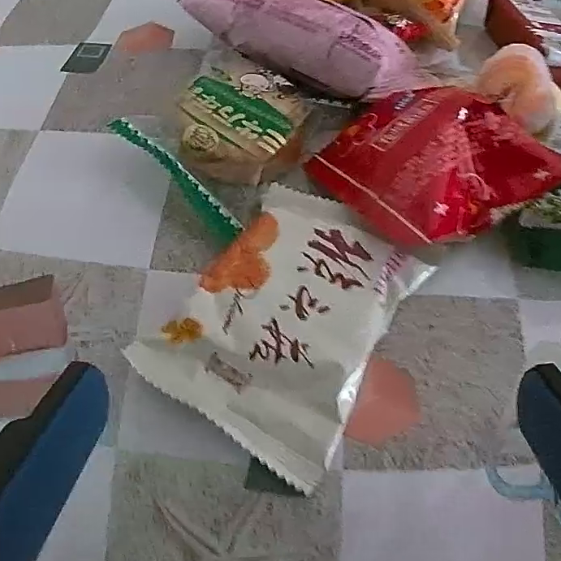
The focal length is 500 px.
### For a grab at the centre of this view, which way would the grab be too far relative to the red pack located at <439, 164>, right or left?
left

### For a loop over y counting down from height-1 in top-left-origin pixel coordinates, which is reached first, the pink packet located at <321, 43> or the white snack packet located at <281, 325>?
the white snack packet

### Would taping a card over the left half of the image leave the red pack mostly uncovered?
yes

